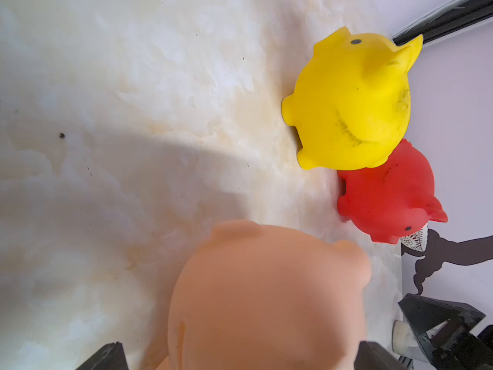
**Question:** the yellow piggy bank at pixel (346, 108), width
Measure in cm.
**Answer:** around 9.9 cm

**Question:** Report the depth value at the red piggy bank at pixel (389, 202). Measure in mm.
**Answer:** around 301 mm

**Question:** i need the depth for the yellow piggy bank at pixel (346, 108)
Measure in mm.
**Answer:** around 205 mm

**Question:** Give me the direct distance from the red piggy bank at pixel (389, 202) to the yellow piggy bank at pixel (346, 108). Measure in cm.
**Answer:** around 14.9 cm

